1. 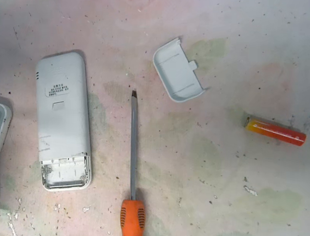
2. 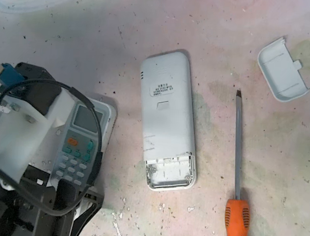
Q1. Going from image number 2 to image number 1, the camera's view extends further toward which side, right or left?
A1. right

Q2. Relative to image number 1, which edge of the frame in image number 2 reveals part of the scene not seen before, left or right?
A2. left

